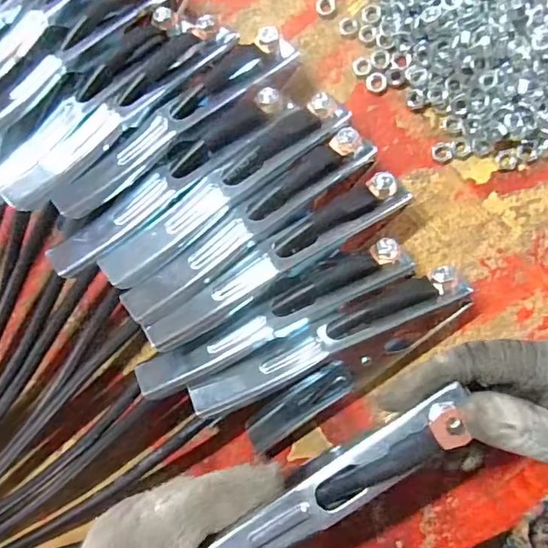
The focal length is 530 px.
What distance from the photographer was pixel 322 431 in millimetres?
348

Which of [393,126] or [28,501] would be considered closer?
[393,126]

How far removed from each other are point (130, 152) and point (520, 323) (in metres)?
0.255

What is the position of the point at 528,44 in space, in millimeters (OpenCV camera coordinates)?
(144, -130, 294)

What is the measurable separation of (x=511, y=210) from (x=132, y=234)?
0.751ft

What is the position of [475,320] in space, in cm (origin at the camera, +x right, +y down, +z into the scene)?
(12.6, 2.9, 32.8)

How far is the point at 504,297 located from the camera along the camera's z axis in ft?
1.069

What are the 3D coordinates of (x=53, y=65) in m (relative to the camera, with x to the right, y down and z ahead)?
(-0.131, -0.125, 0.311)

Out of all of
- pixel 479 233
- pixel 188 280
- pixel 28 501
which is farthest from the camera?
pixel 28 501

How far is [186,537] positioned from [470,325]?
204mm

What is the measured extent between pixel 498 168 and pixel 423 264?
75 millimetres

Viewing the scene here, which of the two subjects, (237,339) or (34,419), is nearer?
(237,339)

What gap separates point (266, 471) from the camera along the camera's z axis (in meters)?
0.282

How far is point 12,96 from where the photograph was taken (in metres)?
0.308

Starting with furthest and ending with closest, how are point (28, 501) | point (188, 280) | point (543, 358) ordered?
point (28, 501)
point (188, 280)
point (543, 358)

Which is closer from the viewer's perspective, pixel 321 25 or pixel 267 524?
pixel 267 524

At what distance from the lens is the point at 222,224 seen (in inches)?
11.52

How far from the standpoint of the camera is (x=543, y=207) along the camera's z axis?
321 mm

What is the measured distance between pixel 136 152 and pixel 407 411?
202 millimetres

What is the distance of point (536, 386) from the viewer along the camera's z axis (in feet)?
0.798

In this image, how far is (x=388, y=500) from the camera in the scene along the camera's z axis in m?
0.340

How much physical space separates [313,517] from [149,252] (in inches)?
6.23

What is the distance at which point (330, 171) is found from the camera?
0.983 feet
